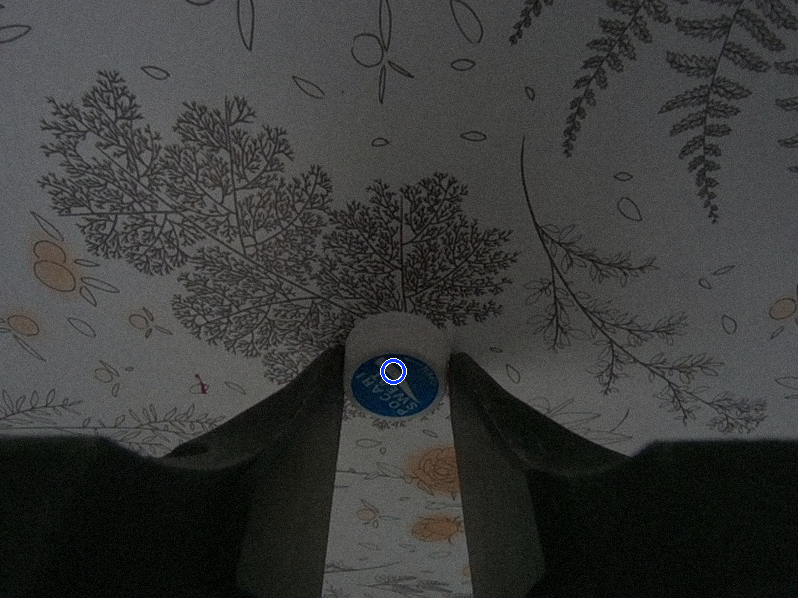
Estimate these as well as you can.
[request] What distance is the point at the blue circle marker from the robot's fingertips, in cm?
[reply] 1.4 centimeters.
